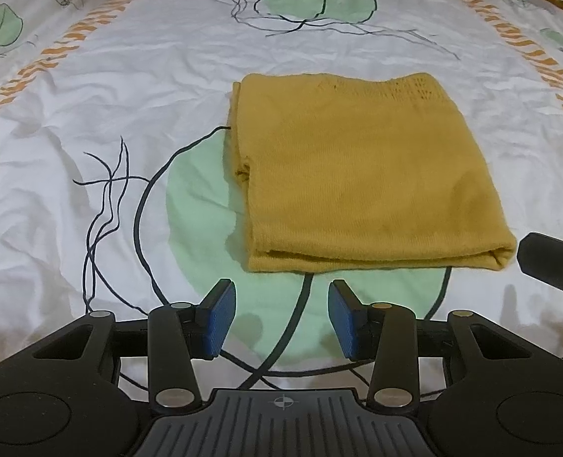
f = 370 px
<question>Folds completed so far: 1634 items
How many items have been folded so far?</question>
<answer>1634 items</answer>
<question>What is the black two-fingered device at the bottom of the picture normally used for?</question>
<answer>It is used to grasp and move objects.</answer>
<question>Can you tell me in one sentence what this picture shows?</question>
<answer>A folded mustard-yellow cloth lies on a white fabric with green, black and orange patterns, with a black gripper in the foreground.</answer>
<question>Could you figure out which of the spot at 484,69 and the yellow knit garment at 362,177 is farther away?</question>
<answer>spot at 484,69</answer>
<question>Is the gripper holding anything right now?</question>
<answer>No, nothing is between its fingers.</answer>
